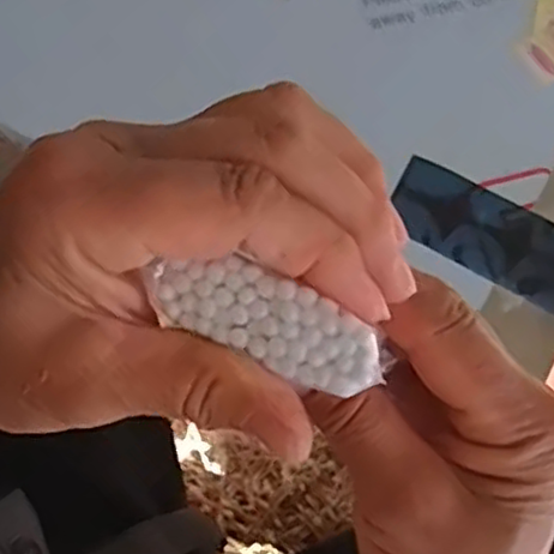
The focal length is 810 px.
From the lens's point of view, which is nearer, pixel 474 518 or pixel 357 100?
pixel 474 518

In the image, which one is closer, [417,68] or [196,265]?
[196,265]

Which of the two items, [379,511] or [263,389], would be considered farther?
[379,511]

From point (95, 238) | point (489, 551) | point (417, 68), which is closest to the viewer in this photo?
point (95, 238)

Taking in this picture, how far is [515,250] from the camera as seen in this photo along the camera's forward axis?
54.6 centimetres

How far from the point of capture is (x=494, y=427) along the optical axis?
0.211 meters

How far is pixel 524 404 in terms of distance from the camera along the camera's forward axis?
0.693 ft

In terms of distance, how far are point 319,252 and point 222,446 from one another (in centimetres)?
69.2

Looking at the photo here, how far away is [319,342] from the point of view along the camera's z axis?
0.597 feet

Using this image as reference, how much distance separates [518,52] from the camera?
1.962 feet

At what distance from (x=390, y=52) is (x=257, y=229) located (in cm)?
46.0

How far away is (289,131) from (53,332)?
0.235ft

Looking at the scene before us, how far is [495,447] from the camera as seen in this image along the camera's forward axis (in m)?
0.212

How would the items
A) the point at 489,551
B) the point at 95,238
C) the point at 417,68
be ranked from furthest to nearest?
the point at 417,68 > the point at 489,551 > the point at 95,238

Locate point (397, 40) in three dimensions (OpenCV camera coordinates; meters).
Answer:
(0.089, -0.175, 0.601)

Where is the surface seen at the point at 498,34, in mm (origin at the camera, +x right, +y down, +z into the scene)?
(164, -179, 600)

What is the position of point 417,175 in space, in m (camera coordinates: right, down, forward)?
(0.097, -0.069, 0.556)

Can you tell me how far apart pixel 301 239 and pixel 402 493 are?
0.264 feet

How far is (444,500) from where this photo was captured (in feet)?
0.701

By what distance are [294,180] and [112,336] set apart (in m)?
0.055

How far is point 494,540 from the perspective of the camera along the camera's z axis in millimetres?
210

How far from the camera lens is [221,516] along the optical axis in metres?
0.820

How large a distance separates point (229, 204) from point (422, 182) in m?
0.398
